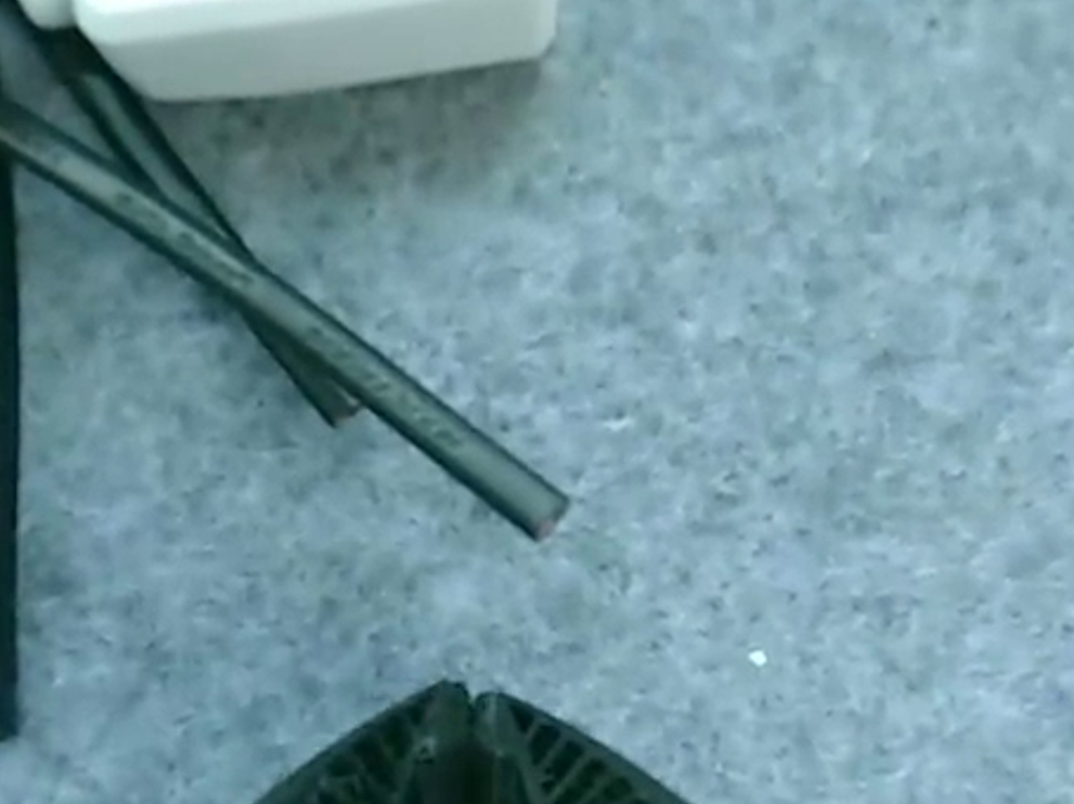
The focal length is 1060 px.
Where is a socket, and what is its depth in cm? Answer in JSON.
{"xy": [315, 1], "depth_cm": 10.7}
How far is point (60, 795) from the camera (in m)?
0.128
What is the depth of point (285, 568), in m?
0.129
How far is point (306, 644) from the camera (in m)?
0.129
